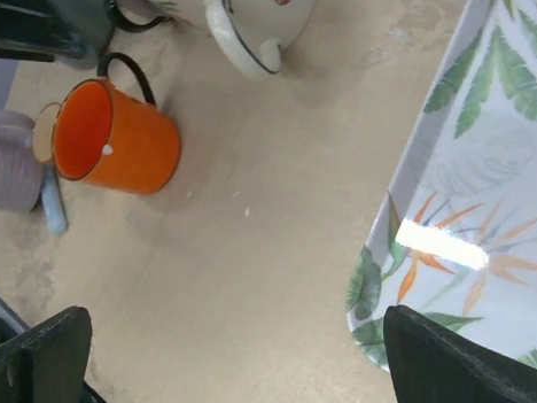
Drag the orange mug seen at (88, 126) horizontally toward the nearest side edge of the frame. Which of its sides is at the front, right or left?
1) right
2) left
2
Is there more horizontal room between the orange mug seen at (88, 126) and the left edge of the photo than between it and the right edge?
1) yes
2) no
2
